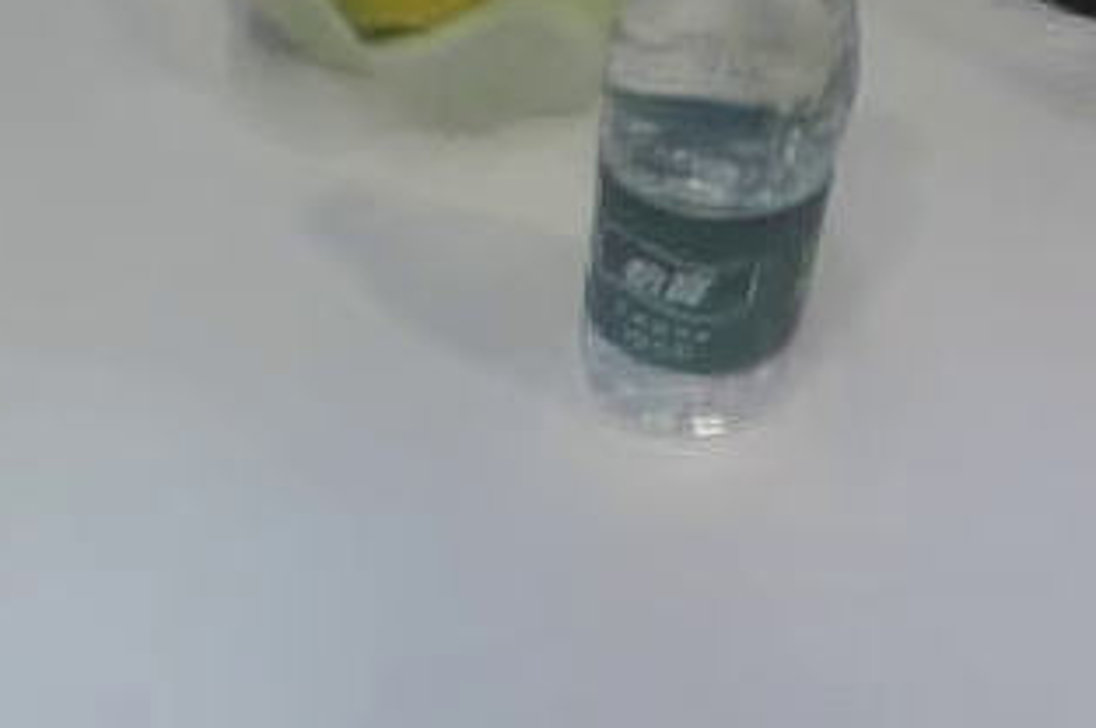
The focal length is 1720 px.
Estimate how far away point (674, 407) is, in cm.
46.6
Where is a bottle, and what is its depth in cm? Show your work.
Pixel: (730, 96)
Edges: (611, 61), (846, 119)
Apparent span = sqrt((846 - 611)^2 + (119 - 61)^2) = 242 px
Physical span: about 5.7 cm
Distance = focal length * physical span / apparent span = 1720 * 5.7 / 242 = 40.5 cm
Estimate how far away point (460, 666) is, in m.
0.42
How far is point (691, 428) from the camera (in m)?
0.47
